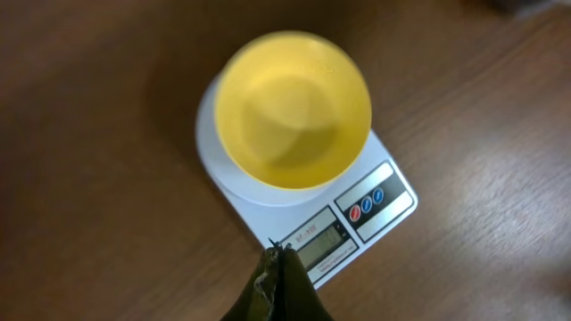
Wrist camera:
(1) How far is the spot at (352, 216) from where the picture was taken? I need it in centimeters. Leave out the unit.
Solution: 28.5
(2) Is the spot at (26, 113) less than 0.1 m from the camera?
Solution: no
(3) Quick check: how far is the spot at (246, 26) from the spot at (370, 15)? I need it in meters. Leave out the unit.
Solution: 0.137
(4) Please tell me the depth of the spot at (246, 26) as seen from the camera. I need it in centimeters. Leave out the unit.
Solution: 30.7
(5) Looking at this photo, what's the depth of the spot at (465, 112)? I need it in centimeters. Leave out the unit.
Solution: 32.0
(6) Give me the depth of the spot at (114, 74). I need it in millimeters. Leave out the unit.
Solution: 294
